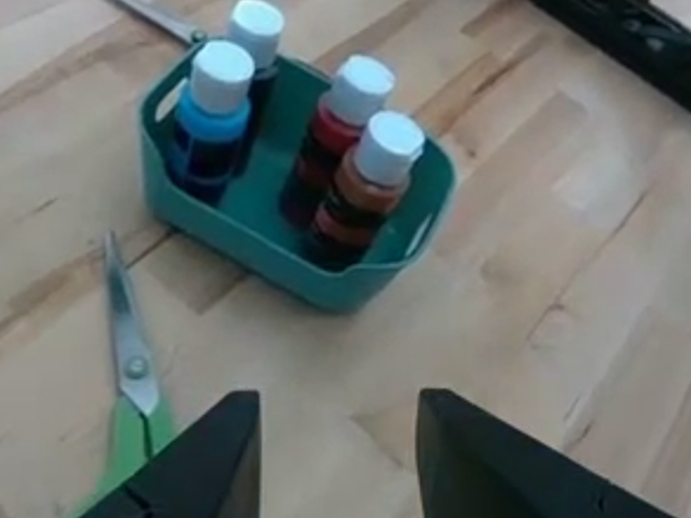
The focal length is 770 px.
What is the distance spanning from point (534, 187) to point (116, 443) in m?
0.323

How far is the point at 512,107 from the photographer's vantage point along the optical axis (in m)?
0.564

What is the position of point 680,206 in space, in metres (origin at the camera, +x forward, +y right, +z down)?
(0.558, 0.232, -0.037)

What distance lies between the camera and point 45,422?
318 millimetres

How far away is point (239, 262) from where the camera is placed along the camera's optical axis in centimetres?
39.3

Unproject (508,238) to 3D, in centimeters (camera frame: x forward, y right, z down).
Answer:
(48.0, 9.8, -1.2)

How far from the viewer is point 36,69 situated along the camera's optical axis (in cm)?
43.7

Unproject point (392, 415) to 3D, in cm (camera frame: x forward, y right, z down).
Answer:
(37.9, 2.2, 7.8)

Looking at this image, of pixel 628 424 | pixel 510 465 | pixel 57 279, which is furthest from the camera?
pixel 628 424

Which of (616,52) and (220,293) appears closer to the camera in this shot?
(220,293)

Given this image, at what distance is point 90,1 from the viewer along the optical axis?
48.7cm

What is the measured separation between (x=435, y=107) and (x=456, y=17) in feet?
0.375

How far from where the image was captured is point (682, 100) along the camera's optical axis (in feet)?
2.078

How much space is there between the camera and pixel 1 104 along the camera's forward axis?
16.25 inches

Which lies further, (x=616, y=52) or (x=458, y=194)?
(x=616, y=52)

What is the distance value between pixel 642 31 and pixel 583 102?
0.094 metres

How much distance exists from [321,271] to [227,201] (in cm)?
8.2

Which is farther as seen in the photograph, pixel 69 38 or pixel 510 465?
pixel 69 38

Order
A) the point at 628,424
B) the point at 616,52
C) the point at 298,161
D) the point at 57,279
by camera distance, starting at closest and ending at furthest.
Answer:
1. the point at 57,279
2. the point at 298,161
3. the point at 628,424
4. the point at 616,52

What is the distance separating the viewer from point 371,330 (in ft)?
1.330

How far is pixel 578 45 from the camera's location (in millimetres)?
641

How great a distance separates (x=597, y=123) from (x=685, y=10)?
8.70 inches
